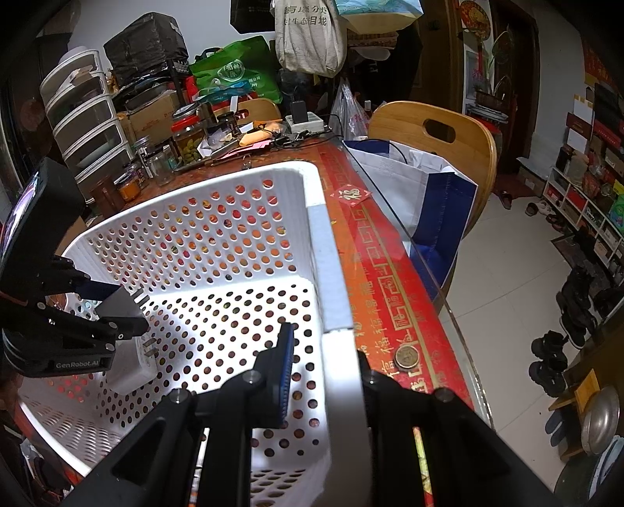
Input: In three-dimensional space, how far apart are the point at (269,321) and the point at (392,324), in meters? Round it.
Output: 0.11 m
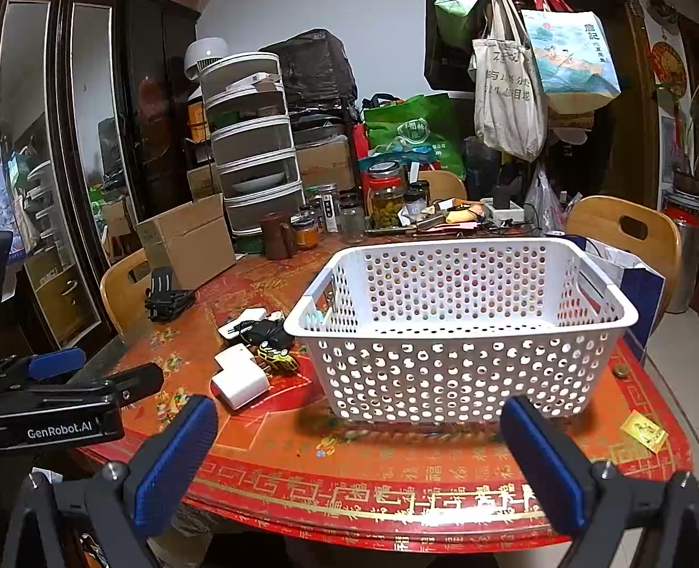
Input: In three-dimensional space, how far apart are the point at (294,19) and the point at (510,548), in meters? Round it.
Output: 2.05 m
